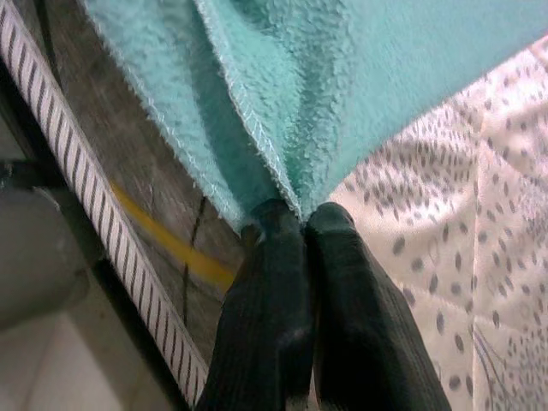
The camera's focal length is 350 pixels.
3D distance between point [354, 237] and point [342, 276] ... 0.012m.
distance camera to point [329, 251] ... 0.070m.
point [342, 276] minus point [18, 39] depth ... -0.064m.
